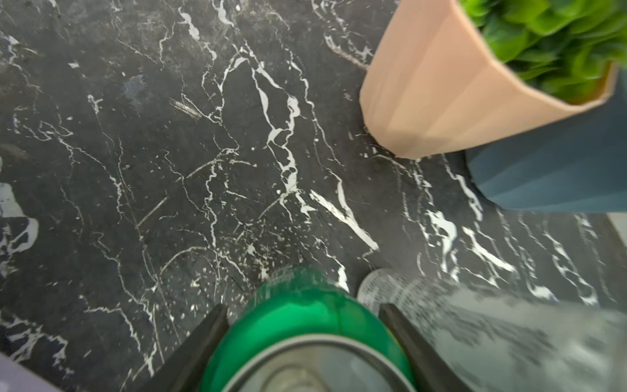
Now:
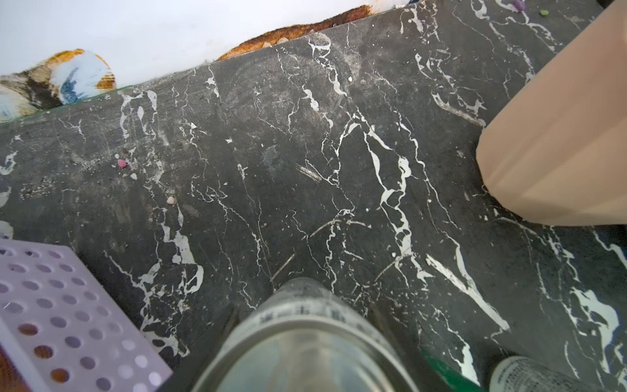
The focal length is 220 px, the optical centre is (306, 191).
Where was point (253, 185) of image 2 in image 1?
[111, 120]
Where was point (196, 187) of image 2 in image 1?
[22, 122]
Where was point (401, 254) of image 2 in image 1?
[287, 191]
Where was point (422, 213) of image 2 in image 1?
[308, 151]
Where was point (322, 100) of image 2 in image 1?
[203, 27]
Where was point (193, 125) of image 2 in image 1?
[14, 41]
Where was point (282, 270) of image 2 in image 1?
[151, 215]
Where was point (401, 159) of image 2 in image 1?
[290, 98]
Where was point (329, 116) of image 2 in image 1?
[211, 47]
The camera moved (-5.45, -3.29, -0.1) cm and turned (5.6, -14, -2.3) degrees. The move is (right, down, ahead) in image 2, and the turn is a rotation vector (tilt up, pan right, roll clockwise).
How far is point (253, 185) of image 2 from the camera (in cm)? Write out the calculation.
In image 1: (111, 120)
Lens distortion: small
With the camera's turn undone = (111, 120) rotated by (-5.6, 14, 2.3) degrees = (196, 147)
Parallax in x = 196 - 253 = -57 px
Pixels from centre = 196 - 306 = -110 px
Depth = (focal length * move right - pixels from centre * move ahead) / parallax = (220 * (-5.45) - (-110) * (-0.1)) / (-57) = (-1199 - 11) / (-57) = -1210 / (-57) = 21.2 cm
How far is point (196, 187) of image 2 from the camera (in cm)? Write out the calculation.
In image 1: (22, 122)
Lens distortion: small
With the camera's turn undone = (22, 122) rotated by (-5.6, 14, 2.3) degrees = (139, 150)
Parallax in x = 139 - 196 = -57 px
Pixels from centre = 139 - 306 = -167 px
Depth = (focal length * move right - pixels from centre * move ahead) / parallax = (220 * (-5.45) - (-167) * (-0.1)) / (-57) = (-1199 - 16.7) / (-57) = -1215.7 / (-57) = 21.3 cm
